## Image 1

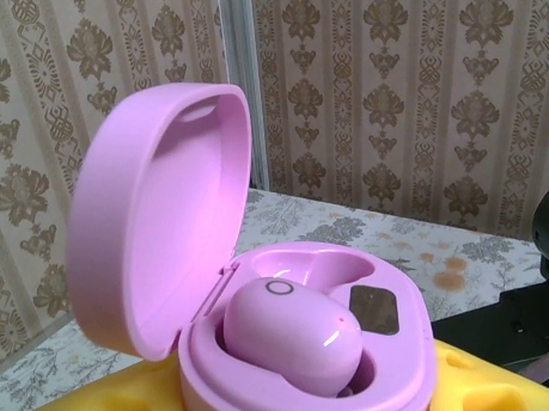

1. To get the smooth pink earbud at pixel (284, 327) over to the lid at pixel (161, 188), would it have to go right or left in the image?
Left
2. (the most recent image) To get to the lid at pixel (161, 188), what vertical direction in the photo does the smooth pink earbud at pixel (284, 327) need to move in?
Up
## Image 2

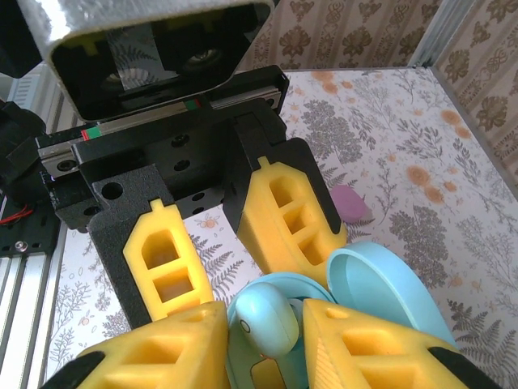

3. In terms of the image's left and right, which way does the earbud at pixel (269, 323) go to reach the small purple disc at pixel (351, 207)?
Right
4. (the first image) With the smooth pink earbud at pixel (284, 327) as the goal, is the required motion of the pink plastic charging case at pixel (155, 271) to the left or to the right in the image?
Right
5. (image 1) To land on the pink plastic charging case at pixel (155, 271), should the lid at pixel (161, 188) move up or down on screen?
Down
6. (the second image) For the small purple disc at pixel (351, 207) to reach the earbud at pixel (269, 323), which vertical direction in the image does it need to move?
Down
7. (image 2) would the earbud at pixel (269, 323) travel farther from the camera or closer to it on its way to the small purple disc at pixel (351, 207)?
Farther
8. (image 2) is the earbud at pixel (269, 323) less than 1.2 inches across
Yes
